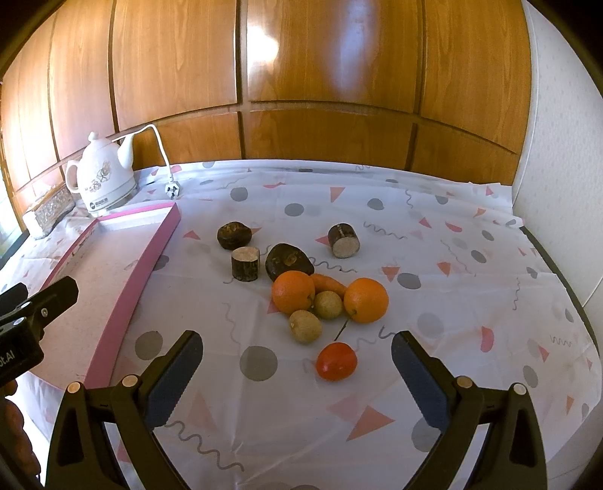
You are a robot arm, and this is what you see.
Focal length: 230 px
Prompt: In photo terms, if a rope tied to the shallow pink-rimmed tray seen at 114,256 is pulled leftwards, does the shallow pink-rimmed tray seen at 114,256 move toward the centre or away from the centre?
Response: away from the centre

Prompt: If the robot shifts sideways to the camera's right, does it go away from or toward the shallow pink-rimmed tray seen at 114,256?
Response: away from

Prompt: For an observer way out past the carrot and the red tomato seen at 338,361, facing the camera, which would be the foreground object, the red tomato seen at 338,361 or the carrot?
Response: the carrot

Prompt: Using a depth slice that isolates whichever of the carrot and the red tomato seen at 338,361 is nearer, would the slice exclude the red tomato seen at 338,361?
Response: no

